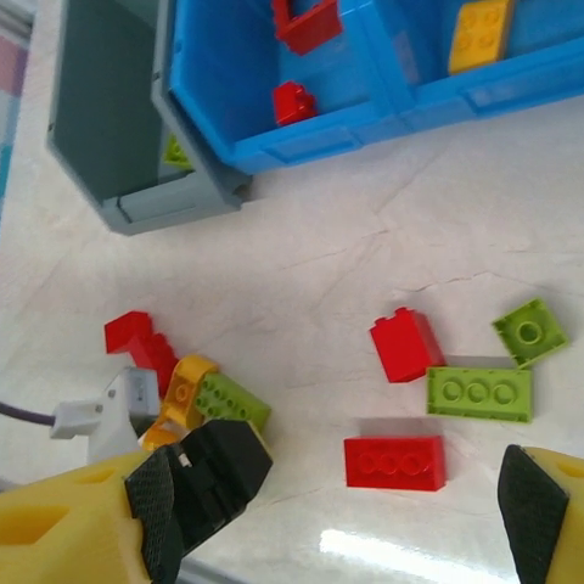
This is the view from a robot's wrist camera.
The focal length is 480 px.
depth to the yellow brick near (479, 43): 12 inches
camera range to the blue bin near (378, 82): 11 inches
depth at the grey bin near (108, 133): 18 inches
